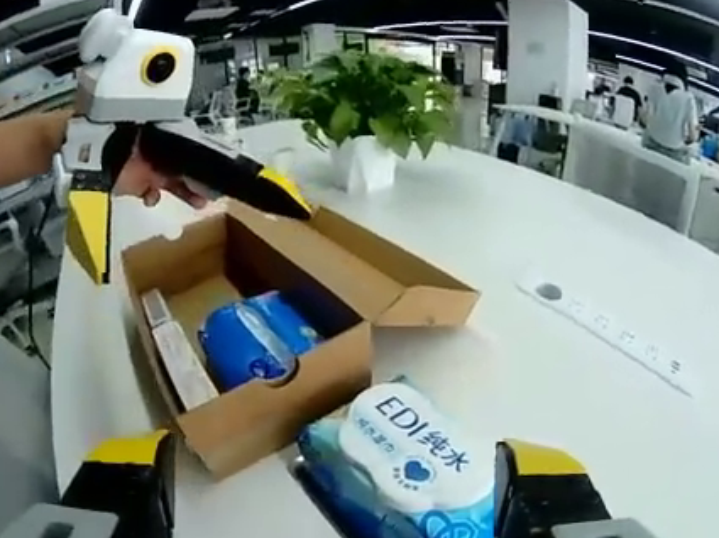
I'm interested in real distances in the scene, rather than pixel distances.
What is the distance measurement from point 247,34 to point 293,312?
706.8cm

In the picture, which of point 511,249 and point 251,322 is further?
point 511,249

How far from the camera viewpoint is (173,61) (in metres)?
0.182

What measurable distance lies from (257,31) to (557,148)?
18.093ft

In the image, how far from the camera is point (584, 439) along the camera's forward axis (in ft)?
0.813

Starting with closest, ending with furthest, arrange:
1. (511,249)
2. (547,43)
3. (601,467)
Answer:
(601,467)
(511,249)
(547,43)

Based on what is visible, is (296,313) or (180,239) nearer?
(296,313)

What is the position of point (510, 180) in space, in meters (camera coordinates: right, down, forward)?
(0.402, -0.235, 0.870)

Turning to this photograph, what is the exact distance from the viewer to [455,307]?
335 millimetres

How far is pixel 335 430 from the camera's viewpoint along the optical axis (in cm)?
21.2

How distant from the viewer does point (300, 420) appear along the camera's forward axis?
9.97 inches

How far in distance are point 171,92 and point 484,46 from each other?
6.688 metres

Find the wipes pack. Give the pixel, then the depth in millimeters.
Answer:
(417,491), 163 millimeters

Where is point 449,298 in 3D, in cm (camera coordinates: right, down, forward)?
(8.1, 2.6, 31.3)

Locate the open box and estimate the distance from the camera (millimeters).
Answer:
(268, 347), 272 millimeters

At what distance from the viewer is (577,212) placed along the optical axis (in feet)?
2.284

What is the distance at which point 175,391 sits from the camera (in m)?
0.228

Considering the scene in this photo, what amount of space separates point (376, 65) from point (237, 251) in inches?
16.89

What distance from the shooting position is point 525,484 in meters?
0.074

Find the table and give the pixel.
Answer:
(657, 432)
